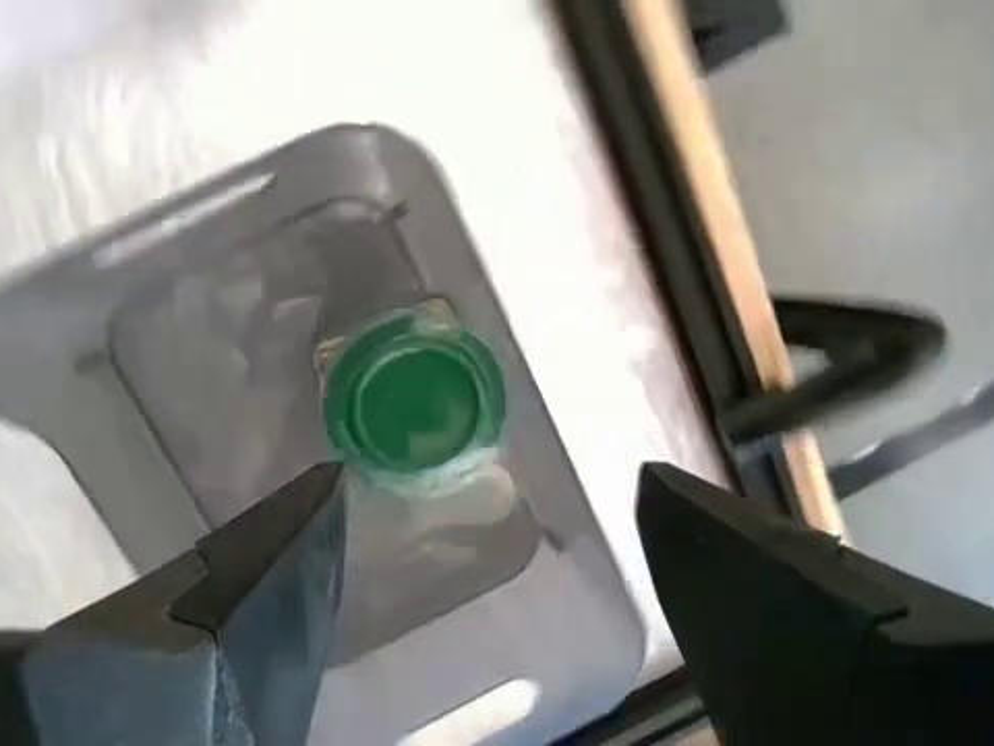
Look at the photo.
**Distance the end effector must still advance to come level with the grey tray at [158, 311]?**
14.8cm.

**Distance the end effector must still advance to come level with the green-lidded jar at [411, 400]?**
4.5cm.

**Left or right: which way must the jaws travel to line up with the green-lidded jar at [411, 400]?**
Left.

